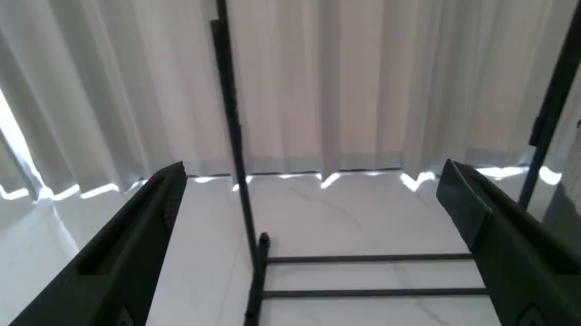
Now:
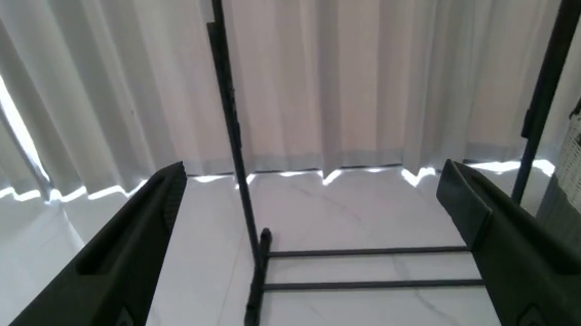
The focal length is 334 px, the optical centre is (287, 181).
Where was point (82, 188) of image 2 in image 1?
[75, 186]
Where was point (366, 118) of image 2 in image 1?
[367, 121]
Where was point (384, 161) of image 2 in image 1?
[383, 165]
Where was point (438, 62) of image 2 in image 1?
[441, 66]
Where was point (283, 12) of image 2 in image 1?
[285, 12]
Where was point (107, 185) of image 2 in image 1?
[101, 183]
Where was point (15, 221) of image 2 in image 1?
[4, 222]
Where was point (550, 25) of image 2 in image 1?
[554, 31]
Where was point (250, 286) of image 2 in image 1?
[249, 293]
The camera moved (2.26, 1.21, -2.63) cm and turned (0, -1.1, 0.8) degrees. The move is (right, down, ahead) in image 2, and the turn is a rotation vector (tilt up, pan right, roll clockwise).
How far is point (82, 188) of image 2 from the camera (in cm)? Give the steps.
In image 1: (75, 186)
Lens distortion: small
With the camera's turn undone = (75, 186) rotated by (0, 1.1, -0.8) degrees = (84, 189)
Shift in x = 84 - 82 = 2 px, too small to triangulate
Depth by eye ≈ 159.2 cm
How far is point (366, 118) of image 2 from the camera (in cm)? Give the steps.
In image 1: (367, 121)
Lens distortion: small
With the camera's turn undone = (367, 121) rotated by (0, 1.1, -0.8) degrees = (373, 120)
Shift in x = 373 - 366 = 7 px, too small to triangulate
Depth by eye ≈ 144.8 cm
